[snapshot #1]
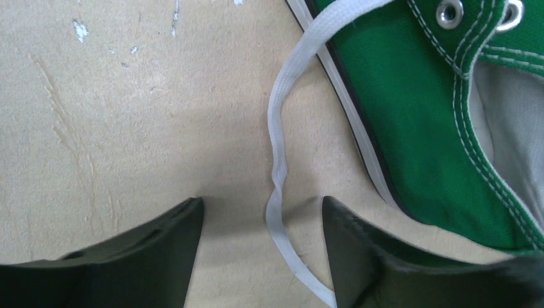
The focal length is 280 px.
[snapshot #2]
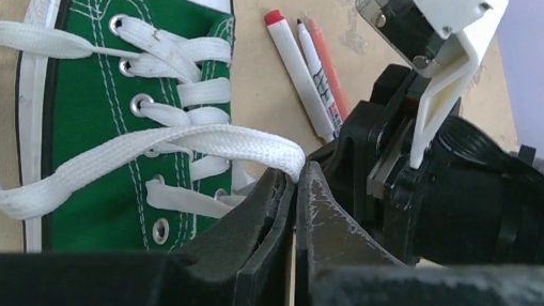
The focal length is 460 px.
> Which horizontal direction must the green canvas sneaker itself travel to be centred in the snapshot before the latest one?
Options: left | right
left
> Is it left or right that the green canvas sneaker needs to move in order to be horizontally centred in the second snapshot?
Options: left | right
right
